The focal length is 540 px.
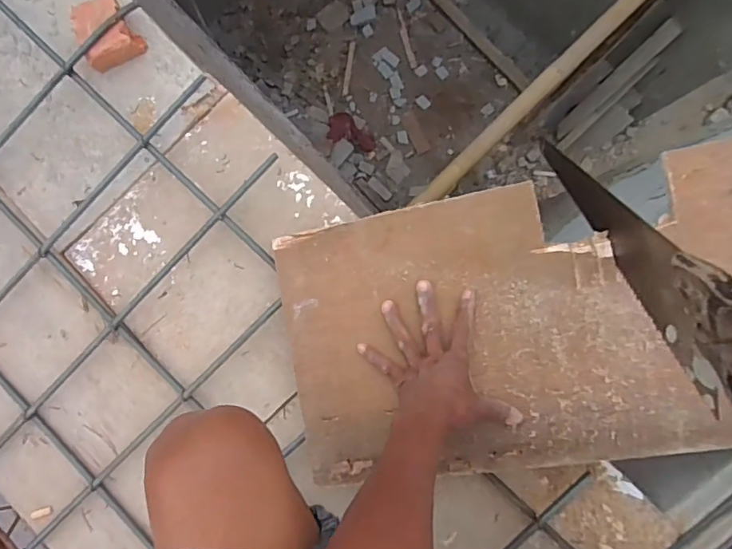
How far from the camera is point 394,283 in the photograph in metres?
0.66

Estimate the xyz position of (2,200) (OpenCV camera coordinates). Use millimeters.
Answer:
(-508, -104, 690)

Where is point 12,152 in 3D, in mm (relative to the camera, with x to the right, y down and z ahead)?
(-502, -175, 702)

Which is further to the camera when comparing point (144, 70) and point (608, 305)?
point (144, 70)

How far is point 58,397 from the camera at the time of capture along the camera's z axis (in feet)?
2.22

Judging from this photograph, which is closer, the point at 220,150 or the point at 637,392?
the point at 637,392

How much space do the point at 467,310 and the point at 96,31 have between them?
595 mm

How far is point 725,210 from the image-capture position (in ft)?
2.09

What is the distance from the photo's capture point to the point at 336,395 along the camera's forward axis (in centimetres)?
65.4

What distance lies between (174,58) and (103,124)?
0.14 metres

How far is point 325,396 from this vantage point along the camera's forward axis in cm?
65.5

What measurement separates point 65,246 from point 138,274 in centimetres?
11.6

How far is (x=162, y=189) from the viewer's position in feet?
2.34

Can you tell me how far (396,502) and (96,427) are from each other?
1.520 feet

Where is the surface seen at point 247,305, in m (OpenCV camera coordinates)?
(-0.159, 0.040, 0.704)

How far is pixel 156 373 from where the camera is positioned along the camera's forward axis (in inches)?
27.12

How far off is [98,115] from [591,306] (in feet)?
2.21

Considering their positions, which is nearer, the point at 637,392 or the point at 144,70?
the point at 637,392

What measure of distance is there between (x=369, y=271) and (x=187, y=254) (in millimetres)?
246

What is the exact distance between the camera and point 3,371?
0.68 metres

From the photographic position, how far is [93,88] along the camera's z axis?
69.5cm
